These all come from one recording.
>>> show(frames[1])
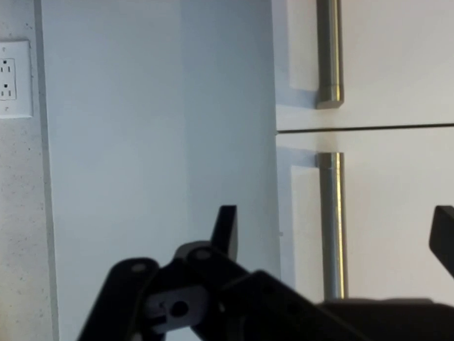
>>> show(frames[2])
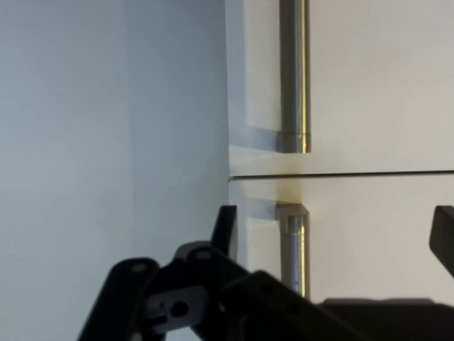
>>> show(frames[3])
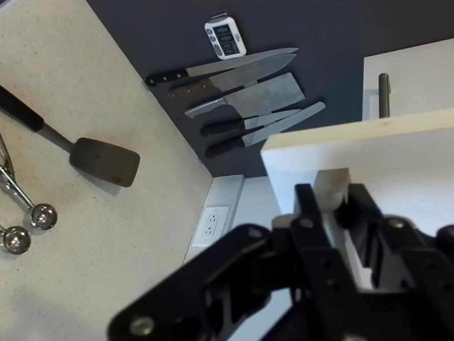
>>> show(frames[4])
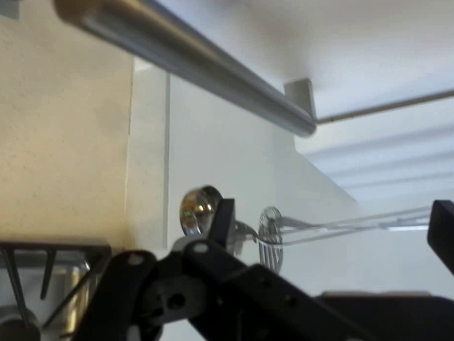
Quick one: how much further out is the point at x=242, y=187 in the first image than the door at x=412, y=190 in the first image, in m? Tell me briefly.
by 0.332 meters
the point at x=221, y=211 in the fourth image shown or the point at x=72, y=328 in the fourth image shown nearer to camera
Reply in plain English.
The point at x=221, y=211 in the fourth image shown, by the look of it.
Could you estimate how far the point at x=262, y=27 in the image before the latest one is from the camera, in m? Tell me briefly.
0.665 meters from the camera.
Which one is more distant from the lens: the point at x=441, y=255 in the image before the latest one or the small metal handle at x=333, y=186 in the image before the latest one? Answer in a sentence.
I'd go with the small metal handle at x=333, y=186 in the image before the latest one.
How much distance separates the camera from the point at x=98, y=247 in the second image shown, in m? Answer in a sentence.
That's 0.549 meters.
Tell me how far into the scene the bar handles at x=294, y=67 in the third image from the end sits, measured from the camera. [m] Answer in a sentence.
Its depth is about 0.183 meters.
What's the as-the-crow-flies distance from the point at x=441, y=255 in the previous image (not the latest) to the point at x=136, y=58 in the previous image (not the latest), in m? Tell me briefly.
About 0.796 meters.
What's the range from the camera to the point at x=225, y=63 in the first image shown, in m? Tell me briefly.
0.575 meters, roughly.
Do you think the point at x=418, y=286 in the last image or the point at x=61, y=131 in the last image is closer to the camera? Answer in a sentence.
That's the point at x=418, y=286 in the last image.
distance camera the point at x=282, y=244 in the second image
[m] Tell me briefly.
0.199 meters, roughly.
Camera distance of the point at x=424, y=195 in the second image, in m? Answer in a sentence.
It's roughly 0.219 meters from the lens.
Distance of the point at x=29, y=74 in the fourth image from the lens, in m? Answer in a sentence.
It's 0.652 meters away.
